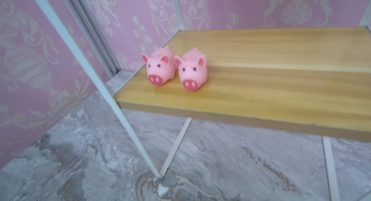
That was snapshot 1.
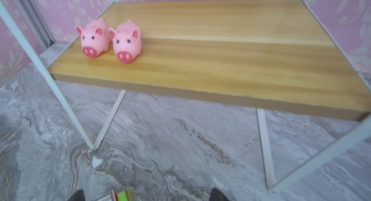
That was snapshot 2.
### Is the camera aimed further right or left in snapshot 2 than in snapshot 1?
Right.

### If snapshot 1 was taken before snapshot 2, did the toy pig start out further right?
Yes.

